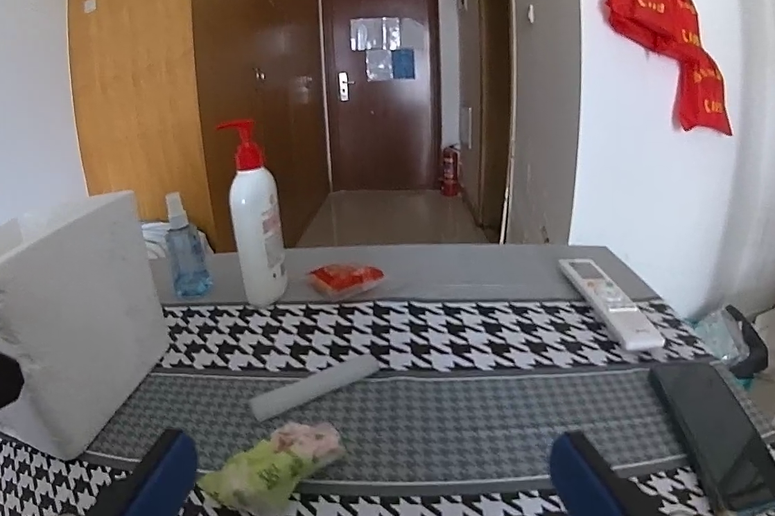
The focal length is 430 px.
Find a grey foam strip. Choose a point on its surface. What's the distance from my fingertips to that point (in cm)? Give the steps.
Where the fingertips would meet: at (376, 428), depth ≈ 12.9 cm
Grey foam strip: at (313, 388), depth ≈ 31.9 cm
Ahead = object depth - fingertip depth = 31.9 - 12.9 = 19.0 cm
Right of the fingertips ≈ -4.6 cm
Down from the fingertips ≈ 2.2 cm
Straight-line distance = √(ahead² + right² + down²) = √(19.0² + (-4.6)² + 2.2²) = 19.7 cm
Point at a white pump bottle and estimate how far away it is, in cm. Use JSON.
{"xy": [258, 236], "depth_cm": 41.5}
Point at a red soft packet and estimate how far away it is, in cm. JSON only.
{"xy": [348, 279], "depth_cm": 45.1}
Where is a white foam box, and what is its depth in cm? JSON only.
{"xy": [60, 312], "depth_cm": 24.2}
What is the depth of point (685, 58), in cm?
88.8
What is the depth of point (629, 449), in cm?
24.9
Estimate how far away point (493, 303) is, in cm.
43.8
